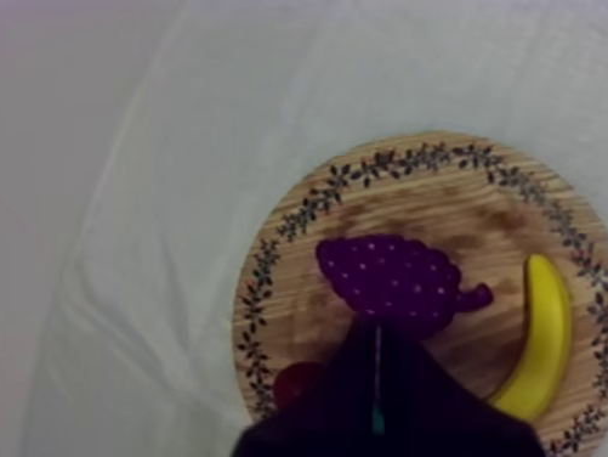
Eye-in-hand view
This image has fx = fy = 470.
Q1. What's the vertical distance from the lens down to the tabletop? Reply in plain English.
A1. It's 36.5 cm up.

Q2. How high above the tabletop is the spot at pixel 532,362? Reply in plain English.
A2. It's 3.4 cm up.

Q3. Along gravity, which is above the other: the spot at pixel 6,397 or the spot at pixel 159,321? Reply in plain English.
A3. It's the spot at pixel 6,397.

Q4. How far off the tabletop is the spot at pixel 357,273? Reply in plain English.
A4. Its height is 4.5 cm.

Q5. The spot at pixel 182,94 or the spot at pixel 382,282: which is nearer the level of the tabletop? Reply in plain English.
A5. It's the spot at pixel 182,94.

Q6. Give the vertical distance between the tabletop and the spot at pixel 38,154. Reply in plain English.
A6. It's 5.3 cm up.

